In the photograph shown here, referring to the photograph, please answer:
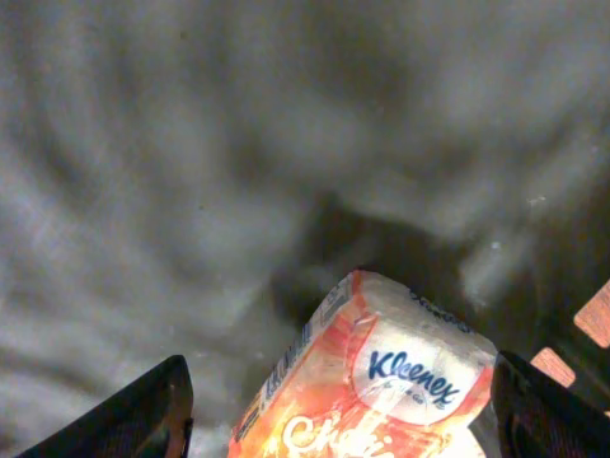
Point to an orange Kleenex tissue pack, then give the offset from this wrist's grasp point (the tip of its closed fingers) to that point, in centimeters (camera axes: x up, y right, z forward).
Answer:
(407, 363), offset (-0.3, 2.0, 1.6)

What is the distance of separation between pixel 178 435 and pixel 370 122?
85 millimetres

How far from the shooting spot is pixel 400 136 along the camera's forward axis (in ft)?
0.349

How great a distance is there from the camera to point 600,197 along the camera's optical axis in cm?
11.5

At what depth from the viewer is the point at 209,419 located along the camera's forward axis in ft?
0.453

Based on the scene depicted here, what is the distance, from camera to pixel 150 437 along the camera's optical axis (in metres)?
0.082

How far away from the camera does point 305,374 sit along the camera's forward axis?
0.112 m

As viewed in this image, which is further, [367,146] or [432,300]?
[432,300]

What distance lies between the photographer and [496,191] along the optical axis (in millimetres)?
115

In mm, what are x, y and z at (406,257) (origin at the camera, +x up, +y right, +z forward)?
(-8, 30, 120)

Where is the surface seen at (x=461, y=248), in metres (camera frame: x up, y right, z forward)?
(-0.006, 0.048, 0.121)

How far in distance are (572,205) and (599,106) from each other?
1.14 inches

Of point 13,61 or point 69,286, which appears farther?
point 69,286

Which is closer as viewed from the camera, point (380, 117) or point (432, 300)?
point (380, 117)

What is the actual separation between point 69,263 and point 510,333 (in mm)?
134

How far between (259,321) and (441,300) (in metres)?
0.057

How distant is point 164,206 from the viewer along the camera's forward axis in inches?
4.27

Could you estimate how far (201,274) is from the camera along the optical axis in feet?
0.385
